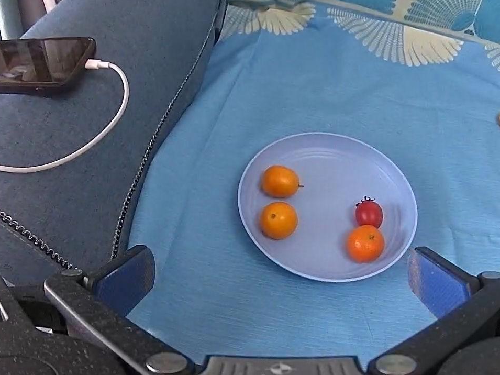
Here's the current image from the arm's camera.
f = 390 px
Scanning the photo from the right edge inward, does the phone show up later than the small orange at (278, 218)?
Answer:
yes
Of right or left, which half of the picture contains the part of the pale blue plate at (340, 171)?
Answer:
right
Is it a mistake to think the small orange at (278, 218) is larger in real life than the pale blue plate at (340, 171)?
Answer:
yes
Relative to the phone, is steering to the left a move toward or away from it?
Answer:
toward
